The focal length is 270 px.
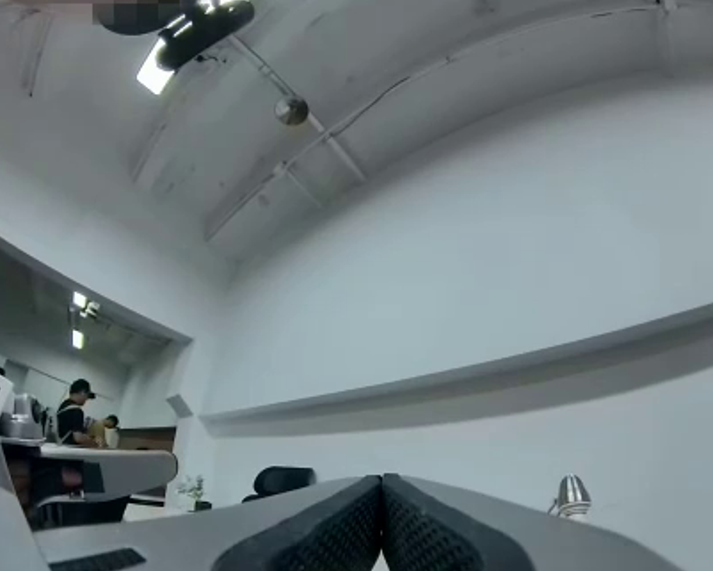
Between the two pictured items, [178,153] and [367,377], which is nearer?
[367,377]

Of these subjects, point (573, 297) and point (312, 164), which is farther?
point (312, 164)

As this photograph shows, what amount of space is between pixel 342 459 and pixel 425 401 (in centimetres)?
50.3

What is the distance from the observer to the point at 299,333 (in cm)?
155.9

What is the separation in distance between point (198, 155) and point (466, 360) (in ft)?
8.83

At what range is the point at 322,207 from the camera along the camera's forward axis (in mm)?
2352

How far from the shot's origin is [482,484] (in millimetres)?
698

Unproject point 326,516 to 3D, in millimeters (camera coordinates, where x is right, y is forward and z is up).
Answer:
(-11, 67, -73)

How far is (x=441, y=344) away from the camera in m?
0.96

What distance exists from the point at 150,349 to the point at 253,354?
4624mm

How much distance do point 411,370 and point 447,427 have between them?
27.0 centimetres

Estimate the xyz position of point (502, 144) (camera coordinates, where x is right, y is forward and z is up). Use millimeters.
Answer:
(822, 1414, 855)

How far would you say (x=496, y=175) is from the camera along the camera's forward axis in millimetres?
1295

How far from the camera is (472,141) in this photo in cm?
160.4

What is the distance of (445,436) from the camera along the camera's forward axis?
0.88m

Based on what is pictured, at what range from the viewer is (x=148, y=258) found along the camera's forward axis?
2.23 metres

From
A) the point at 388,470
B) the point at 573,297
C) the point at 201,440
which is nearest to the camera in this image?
the point at 573,297

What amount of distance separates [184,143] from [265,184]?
873mm

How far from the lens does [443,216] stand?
1.35 m

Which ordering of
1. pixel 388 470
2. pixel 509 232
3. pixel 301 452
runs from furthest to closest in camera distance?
pixel 301 452
pixel 509 232
pixel 388 470

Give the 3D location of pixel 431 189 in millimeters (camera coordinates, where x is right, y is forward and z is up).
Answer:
(429, 1557, 577)

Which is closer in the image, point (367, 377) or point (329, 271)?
point (367, 377)

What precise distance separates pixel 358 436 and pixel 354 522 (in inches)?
47.44
